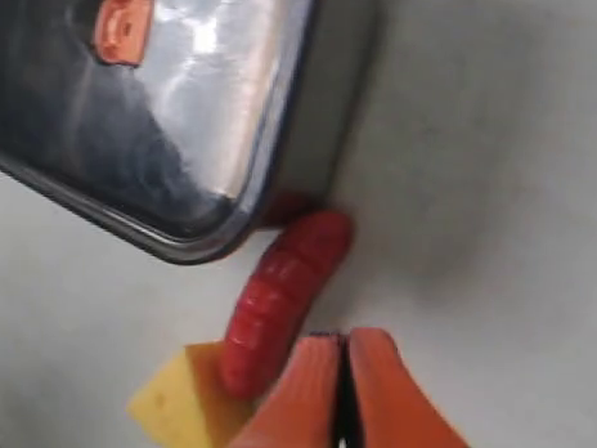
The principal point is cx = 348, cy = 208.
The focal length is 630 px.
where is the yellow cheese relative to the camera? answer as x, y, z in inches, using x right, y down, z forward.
[-2.8, 3.6, 11.2]
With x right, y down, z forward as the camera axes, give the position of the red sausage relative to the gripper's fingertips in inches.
[-0.8, -0.3, 5.7]
